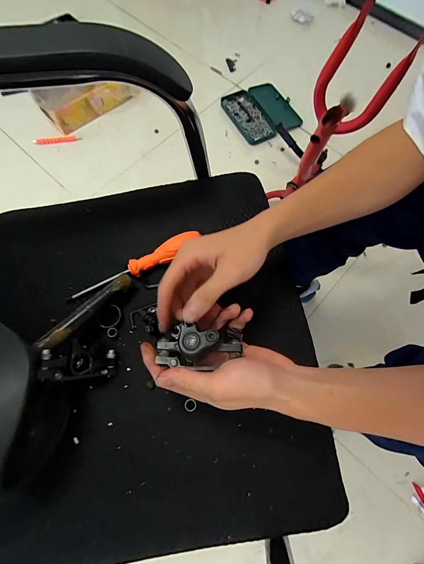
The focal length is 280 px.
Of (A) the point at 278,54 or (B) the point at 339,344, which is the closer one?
(B) the point at 339,344

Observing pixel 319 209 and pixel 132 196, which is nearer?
pixel 319 209

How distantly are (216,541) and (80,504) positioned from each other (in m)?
0.15

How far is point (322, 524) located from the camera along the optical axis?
0.31 meters

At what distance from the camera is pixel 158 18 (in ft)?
4.26

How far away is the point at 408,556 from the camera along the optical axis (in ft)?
2.16

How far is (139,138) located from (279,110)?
0.55 m

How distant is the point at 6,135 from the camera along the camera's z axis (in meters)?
1.03

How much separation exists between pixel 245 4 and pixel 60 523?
2.05m

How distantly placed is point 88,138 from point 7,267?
0.83 metres

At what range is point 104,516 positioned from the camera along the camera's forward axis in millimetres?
303

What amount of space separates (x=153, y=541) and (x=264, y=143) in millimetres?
1125

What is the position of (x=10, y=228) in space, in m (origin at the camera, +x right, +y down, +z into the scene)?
(-0.299, -0.080, 0.421)

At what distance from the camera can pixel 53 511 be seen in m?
0.30

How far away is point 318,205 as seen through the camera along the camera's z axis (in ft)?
0.97

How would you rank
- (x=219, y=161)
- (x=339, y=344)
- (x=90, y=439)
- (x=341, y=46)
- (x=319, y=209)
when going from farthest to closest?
(x=219, y=161), (x=339, y=344), (x=341, y=46), (x=90, y=439), (x=319, y=209)

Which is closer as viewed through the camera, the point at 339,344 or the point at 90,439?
the point at 90,439

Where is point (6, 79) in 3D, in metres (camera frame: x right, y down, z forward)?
(-0.192, -0.190, 0.265)

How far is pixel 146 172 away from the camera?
1047 millimetres

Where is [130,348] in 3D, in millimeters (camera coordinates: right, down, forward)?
(-106, 86, 370)

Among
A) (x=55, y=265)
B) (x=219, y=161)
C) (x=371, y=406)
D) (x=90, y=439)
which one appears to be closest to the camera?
(x=371, y=406)

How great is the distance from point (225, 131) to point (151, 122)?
11.00 inches

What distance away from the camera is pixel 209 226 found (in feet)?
1.37
